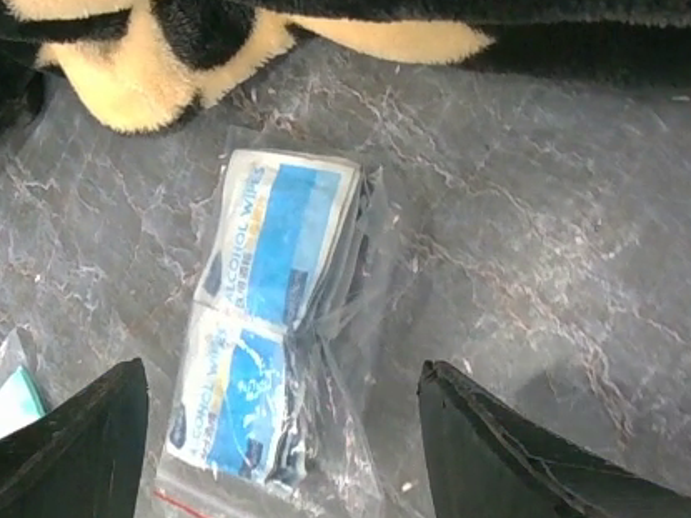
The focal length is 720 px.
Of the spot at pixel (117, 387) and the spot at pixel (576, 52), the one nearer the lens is the spot at pixel (117, 387).
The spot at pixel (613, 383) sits 17 cm from the camera.
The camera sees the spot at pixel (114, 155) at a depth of 26 cm.
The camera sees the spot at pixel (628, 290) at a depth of 17 cm.
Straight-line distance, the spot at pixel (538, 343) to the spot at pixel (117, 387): 10 cm.
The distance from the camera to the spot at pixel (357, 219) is 21 cm.
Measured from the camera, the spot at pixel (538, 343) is 18 cm away.
